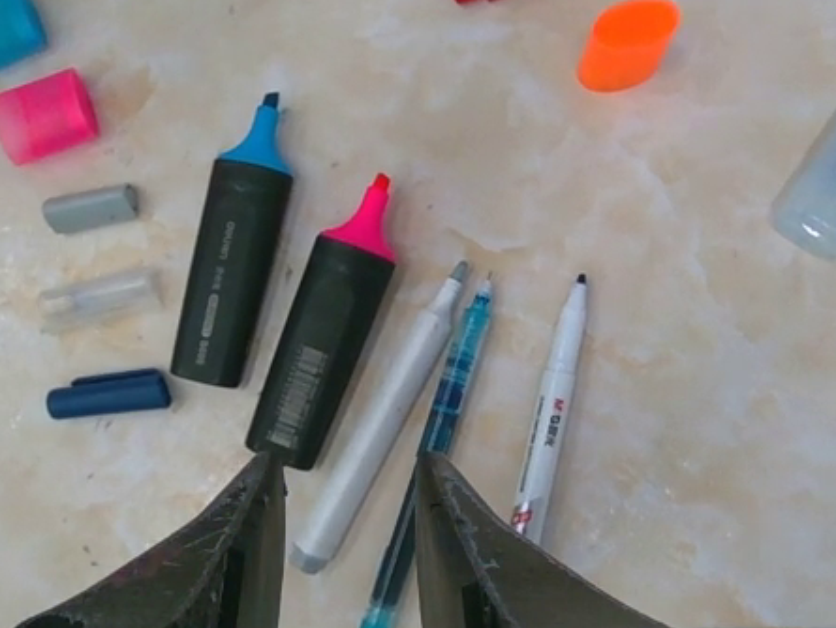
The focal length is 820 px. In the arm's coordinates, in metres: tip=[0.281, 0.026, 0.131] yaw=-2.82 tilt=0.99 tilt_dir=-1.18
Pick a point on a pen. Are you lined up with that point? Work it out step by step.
Pen: pixel (557, 384)
Spot straight below the gripper: (395, 468)
Error right in the picture ≈ 0.052 m
Error up in the picture ≈ 0.026 m
Picture right, in the arm's axes = (cos(yaw), sin(yaw)) = (cos(-2.82), sin(-2.82)) = (-0.949, -0.316)
Picture up, in the arm's axes = (-sin(yaw), cos(yaw)) = (0.316, -0.949)
Move = error right × picture right + error up × picture up = 0.052 × (-0.949, -0.316) + 0.026 × (0.316, -0.949) = (-0.041, -0.041) m
Goal = tip + move = (0.281, 0.026) + (-0.041, -0.041) = (0.240, -0.015) m
Length of the move = √((-0.041)² + (-0.041)²) = 0.058 m
Lined up (within 0.02 m)? 0.058 ≥ 0.02, so no
